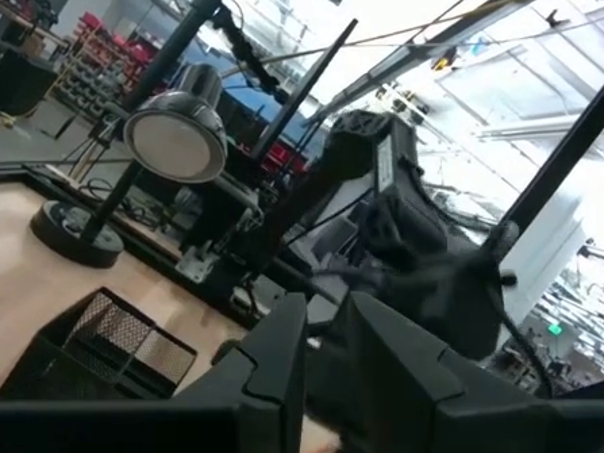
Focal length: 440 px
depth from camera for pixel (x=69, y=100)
I'd estimate 3.77m.

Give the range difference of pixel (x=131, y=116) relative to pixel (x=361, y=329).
Estimated 0.42m.

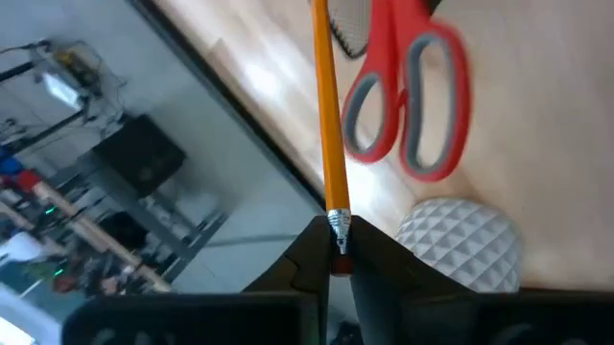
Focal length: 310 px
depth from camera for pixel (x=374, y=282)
I'd estimate 0.07m.

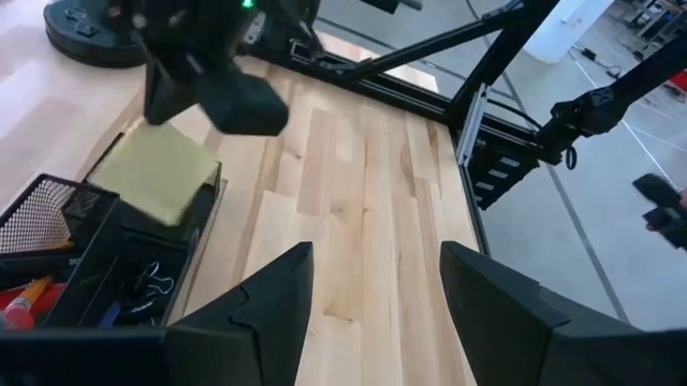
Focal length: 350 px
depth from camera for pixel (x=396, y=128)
I'd estimate 0.63m.

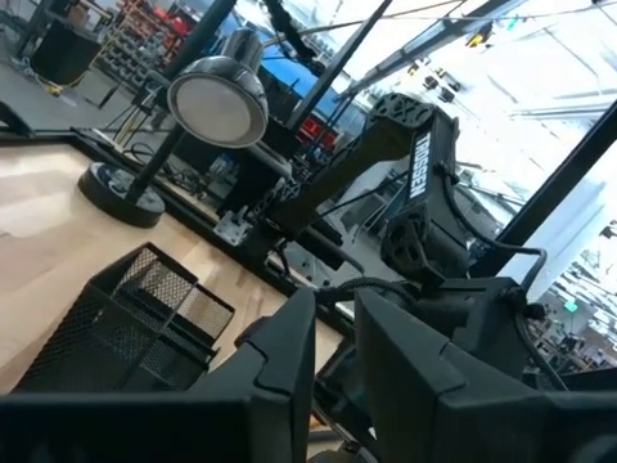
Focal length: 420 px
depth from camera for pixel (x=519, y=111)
I'd estimate 3.98m.

